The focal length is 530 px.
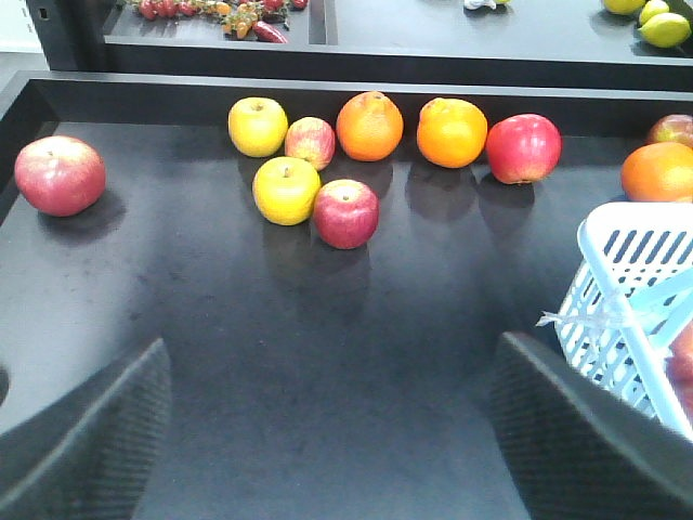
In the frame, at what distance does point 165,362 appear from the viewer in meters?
0.119

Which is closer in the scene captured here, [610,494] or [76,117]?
[610,494]

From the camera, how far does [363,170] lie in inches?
29.06

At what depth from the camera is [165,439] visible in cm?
46.2

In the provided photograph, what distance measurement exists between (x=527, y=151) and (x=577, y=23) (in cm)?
58.2

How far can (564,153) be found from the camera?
79.5 cm

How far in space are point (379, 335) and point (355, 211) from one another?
137mm

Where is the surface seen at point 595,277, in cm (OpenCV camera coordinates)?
(21.8, 3.4, 45.1)

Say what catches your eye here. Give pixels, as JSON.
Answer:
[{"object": "basket", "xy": [639, 282]}]

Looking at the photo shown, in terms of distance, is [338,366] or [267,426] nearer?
[267,426]

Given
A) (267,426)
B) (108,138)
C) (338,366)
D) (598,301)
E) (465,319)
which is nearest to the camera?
(598,301)

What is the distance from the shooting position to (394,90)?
0.760m

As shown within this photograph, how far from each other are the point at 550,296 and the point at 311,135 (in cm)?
34.6

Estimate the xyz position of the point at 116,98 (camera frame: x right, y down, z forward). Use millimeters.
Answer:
(-303, -193, 749)

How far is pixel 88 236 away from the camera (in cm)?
62.2

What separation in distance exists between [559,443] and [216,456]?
0.422 meters

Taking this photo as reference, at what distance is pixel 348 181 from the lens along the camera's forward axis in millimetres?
625

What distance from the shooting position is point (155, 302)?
0.565m
